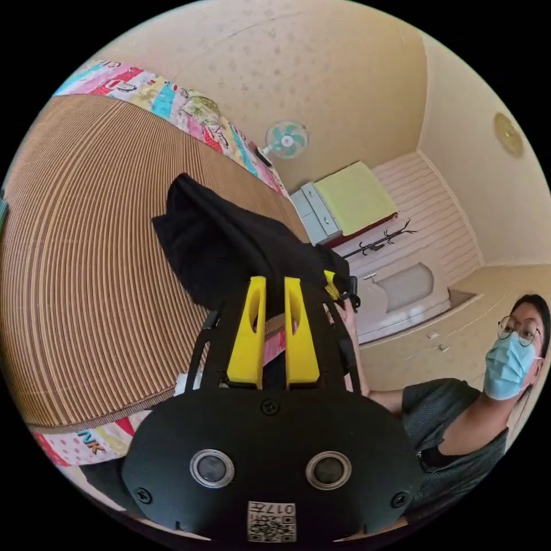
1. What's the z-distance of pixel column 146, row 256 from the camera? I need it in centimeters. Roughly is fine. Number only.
24
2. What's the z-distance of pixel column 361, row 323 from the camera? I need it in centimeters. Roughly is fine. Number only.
251
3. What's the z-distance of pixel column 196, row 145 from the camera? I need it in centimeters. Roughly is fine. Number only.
50
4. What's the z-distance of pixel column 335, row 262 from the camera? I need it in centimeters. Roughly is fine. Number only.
97
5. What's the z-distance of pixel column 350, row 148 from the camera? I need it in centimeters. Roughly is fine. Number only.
170
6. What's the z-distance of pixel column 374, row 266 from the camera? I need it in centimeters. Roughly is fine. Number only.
233
